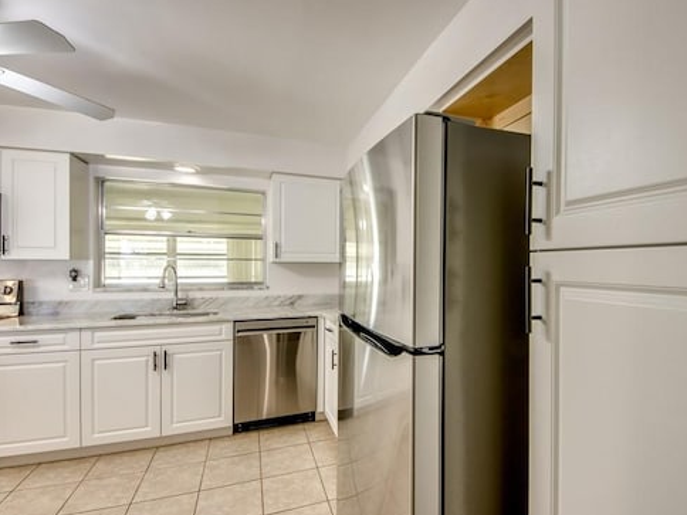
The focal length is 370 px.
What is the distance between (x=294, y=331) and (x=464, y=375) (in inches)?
86.1

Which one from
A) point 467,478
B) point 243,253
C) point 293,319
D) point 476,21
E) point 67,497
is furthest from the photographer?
point 243,253

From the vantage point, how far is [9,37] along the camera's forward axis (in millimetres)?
1487

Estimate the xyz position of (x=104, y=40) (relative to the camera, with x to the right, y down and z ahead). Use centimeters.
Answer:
(-112, -103, 195)

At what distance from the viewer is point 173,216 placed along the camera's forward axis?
3.45 m

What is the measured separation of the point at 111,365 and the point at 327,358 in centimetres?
148

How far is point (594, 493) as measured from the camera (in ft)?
2.24

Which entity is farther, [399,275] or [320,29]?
[320,29]

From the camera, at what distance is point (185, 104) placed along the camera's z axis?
2.68 m

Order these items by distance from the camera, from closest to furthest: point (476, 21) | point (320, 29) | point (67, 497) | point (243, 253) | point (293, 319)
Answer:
1. point (476, 21)
2. point (320, 29)
3. point (67, 497)
4. point (293, 319)
5. point (243, 253)

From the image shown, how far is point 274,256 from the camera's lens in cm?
337

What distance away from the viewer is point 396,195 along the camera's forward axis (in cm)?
105

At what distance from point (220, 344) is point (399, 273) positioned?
7.39 feet

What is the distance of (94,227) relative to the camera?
10.7 feet

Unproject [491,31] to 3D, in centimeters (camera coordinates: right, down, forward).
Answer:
(52, -78, 127)

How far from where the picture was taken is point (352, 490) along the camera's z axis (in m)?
1.34

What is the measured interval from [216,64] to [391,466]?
213 centimetres

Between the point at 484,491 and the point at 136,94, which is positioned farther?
the point at 136,94

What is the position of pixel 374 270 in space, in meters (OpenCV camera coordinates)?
(0.10, 0.04, 1.18)

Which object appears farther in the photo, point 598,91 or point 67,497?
point 67,497

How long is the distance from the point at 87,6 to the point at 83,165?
1790 mm

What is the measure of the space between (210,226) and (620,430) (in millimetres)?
3401

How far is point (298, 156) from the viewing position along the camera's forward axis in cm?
335
